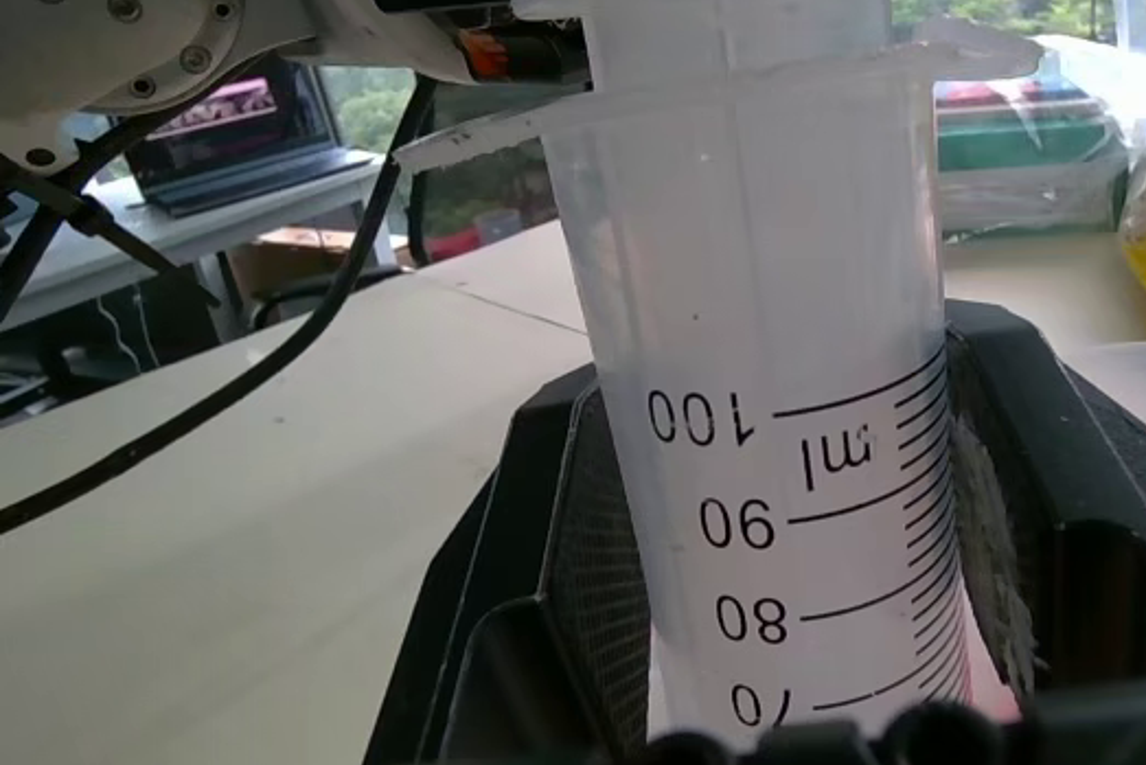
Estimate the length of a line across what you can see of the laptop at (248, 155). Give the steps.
True size ~ 21.9 cm
Endpoints: (165, 210), (325, 105)
Size in the image = sqrt((325 - 165)**2 + (210 - 105)**2) = 191 px
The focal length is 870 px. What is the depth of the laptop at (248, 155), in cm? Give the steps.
Depth = focal length * true size / size in the image = 870 * 21.9 / 191 = 99.8 cm
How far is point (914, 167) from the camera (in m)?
0.075
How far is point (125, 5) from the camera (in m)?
0.177
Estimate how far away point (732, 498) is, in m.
0.078
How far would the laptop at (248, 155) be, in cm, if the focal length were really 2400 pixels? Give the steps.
Depth = focal length * true size / size in the image = 2400 * 21.9 / 191 = 275.2 cm
